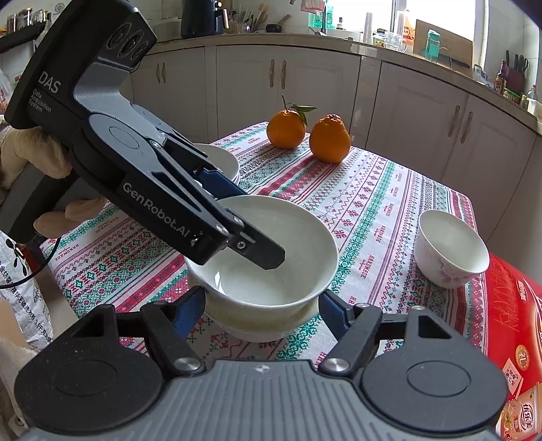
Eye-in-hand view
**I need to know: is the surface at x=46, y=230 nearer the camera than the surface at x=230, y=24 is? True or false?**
true

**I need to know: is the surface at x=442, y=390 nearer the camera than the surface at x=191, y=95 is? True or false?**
true

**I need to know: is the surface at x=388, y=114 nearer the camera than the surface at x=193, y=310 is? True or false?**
false

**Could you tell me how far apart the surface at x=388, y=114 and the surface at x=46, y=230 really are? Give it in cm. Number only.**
110.5

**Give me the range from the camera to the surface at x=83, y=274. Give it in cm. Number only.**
23.5

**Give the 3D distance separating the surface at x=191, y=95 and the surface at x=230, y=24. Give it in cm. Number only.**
49.9

